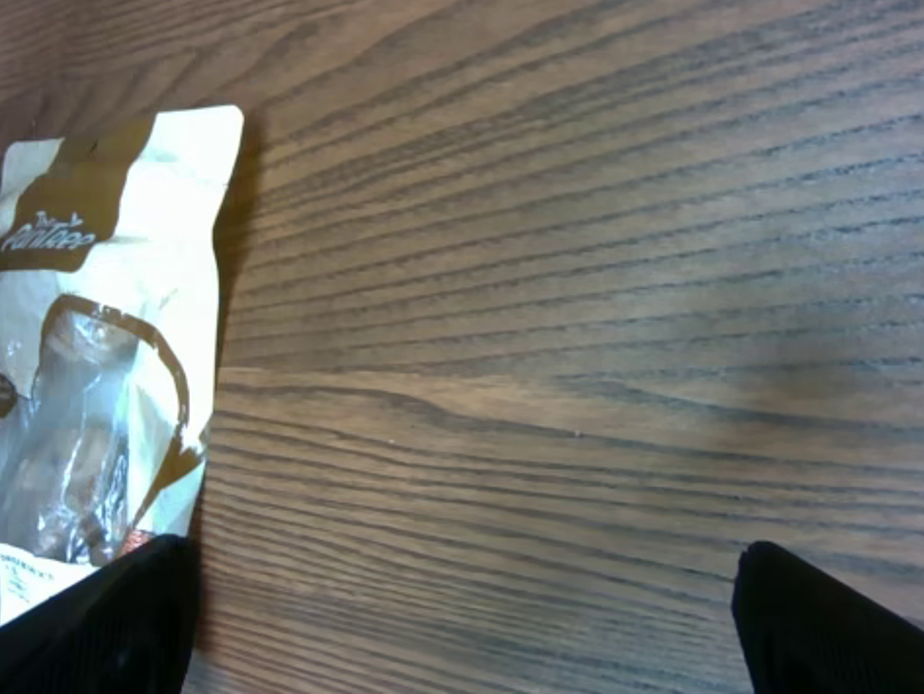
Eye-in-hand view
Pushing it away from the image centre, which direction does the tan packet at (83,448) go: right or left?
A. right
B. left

B. left

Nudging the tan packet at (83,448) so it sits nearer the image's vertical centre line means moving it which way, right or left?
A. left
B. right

B. right

